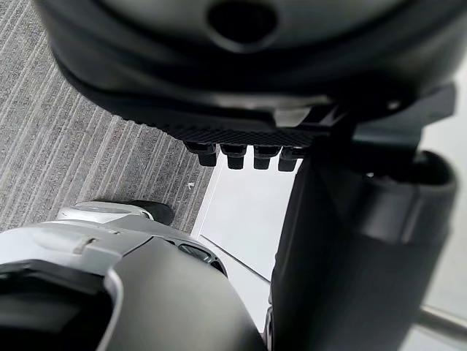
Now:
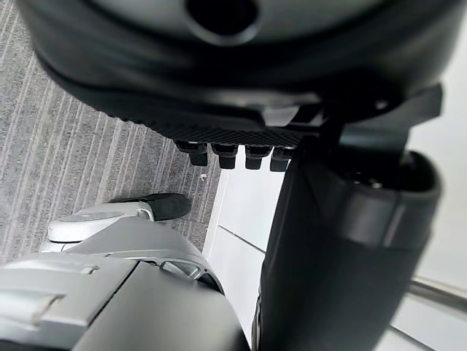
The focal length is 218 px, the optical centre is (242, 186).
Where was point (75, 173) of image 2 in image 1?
[60, 169]
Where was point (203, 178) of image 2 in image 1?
[190, 187]
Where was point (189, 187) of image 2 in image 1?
[175, 194]
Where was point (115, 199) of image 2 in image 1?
[98, 199]
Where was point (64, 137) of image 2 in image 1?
[54, 132]
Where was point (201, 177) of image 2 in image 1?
[189, 185]
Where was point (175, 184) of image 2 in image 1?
[161, 190]
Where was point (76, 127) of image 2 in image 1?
[68, 123]
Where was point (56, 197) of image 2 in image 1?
[36, 191]
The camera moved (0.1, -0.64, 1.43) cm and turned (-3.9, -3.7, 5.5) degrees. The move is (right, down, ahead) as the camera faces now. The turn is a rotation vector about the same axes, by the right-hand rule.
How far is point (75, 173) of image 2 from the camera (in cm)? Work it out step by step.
Same point in image 1: (60, 169)
Lens distortion: small
With the camera's turn undone = (60, 169) rotated by (3.9, 3.7, -5.5) degrees = (80, 171)
Disparity in x = 80 − 75 = 5 px, too small to triangulate
Depth by eye ≈ 52.6 cm
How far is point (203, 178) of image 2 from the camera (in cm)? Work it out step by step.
Same point in image 1: (190, 187)
Lens distortion: small
With the camera's turn undone = (190, 187) rotated by (3.9, 3.7, -5.5) degrees = (204, 177)
Disparity in x = 204 − 203 = 1 px, too small to triangulate
Depth by eye ≈ 63.9 cm
